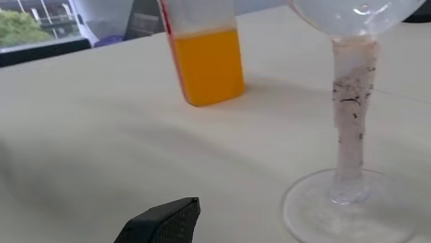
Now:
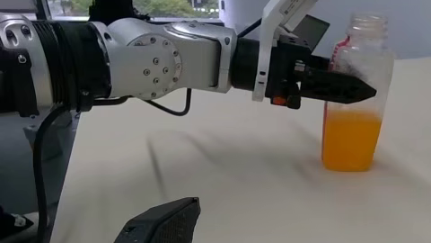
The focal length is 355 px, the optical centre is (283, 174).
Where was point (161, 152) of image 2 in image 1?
out of view
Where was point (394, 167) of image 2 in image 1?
[272, 88]
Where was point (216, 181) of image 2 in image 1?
[50, 151]
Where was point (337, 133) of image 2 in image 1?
[189, 58]
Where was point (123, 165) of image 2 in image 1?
out of view
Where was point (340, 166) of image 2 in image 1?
[209, 98]
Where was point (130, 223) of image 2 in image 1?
on the gripper
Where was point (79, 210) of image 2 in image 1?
out of view
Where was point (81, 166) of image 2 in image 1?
out of view
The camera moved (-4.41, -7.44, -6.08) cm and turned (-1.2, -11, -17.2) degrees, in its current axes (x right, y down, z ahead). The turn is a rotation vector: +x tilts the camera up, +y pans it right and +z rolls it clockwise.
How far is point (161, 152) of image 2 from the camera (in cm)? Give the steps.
Match in image 1: out of view, so can't triangulate
Depth by eye ≈ 39.7 cm
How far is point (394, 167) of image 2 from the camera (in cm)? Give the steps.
Match in image 1: (272, 88)
Lens distortion: small
With the camera's turn undone = (272, 88) rotated by (1.2, 11, 17.2) degrees = (368, 89)
Disparity in y = 89 - 167 = -78 px
Pixels from centre = 89 - 174 = -85 px
Depth = (focal length × move down - pixels from centre × move ahead) / disparity = (355 × (-7.44) - (-85) × (-6.08)) / (-78) = (-2641.2 - 516.8) / (-78) = -3158 / (-78) = 40.5 cm
